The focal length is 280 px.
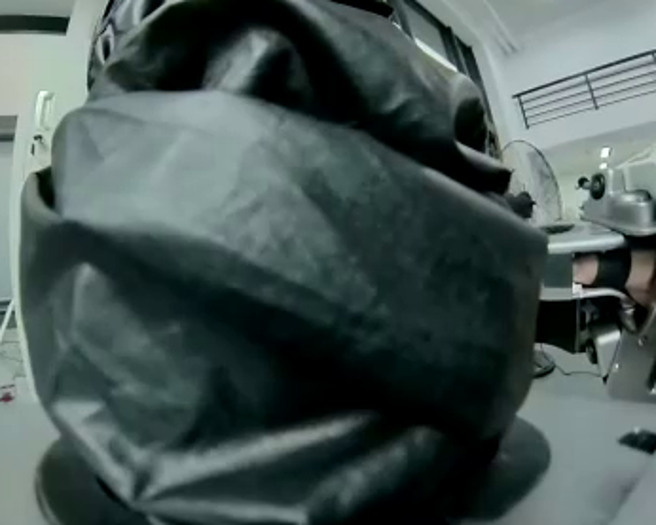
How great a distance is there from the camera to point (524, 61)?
4.328 metres

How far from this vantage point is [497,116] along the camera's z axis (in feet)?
15.085

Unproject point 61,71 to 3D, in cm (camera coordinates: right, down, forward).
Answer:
(-67.1, -47.0, 44.7)

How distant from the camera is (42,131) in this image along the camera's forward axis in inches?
17.43

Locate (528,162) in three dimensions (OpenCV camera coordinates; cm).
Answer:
(129.5, -60.8, 158.4)

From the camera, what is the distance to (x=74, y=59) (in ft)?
1.522

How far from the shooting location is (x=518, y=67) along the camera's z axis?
445.1 cm

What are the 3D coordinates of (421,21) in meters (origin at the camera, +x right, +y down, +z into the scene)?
(1.572, -3.723, 3.511)

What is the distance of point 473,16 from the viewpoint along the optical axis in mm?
3835

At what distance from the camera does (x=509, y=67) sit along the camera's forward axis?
4605mm

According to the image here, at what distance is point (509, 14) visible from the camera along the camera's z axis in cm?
365.1

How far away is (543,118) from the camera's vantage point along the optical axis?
4.451 m
